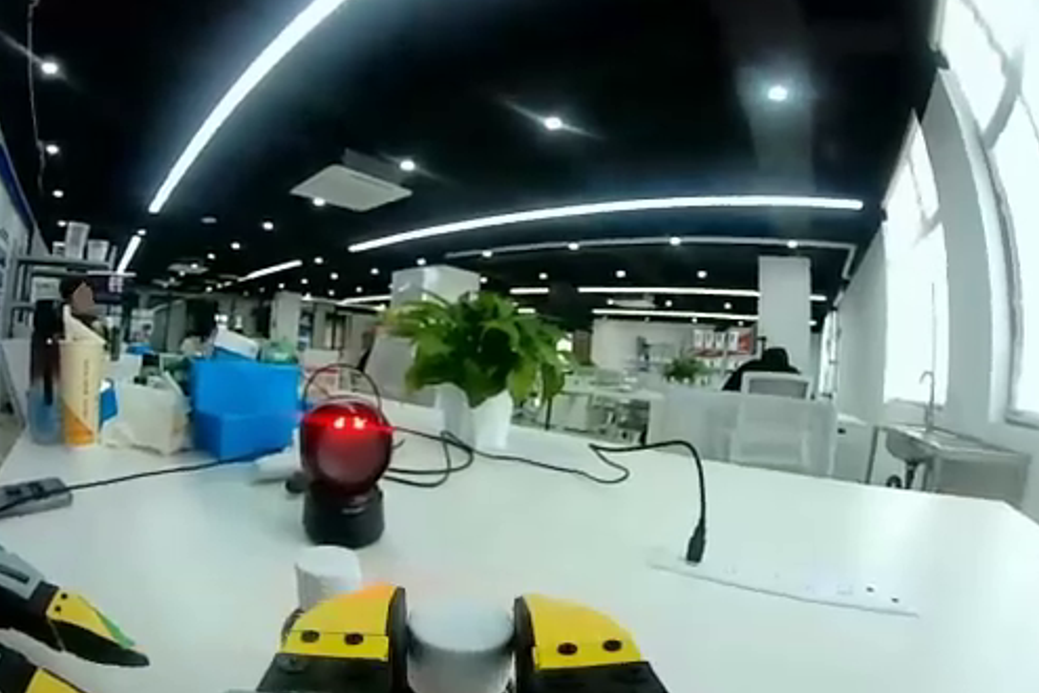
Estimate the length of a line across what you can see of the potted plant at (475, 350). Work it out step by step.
Real span ~ 26.8 cm
Endpoints: (427, 300), (523, 400)
Span in the image = sqrt((523 - 427)**2 + (400 - 300)**2) = 139 px
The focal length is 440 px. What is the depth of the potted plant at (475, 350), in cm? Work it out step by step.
Depth = focal length * real span / span in the image = 440 * 26.8 / 139 = 84.8 cm
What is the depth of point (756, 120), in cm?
230.1
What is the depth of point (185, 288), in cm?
565.7
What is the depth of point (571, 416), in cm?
432.7
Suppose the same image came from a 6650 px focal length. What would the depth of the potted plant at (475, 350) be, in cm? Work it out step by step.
Depth = focal length * real span / span in the image = 6650 * 26.8 / 139 = 1282.2 cm
